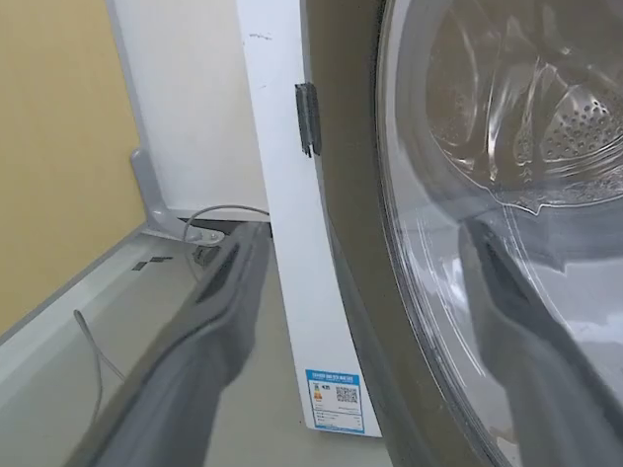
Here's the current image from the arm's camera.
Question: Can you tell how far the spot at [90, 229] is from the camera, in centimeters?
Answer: Approx. 101.4cm.

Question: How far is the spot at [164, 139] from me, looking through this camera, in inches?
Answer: Approx. 44.4in.

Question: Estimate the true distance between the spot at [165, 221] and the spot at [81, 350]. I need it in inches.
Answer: Approx. 13.3in.

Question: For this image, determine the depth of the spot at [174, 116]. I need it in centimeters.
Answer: Approx. 108.6cm.

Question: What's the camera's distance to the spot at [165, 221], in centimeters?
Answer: Approx. 116.2cm.

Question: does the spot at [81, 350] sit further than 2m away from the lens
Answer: No.

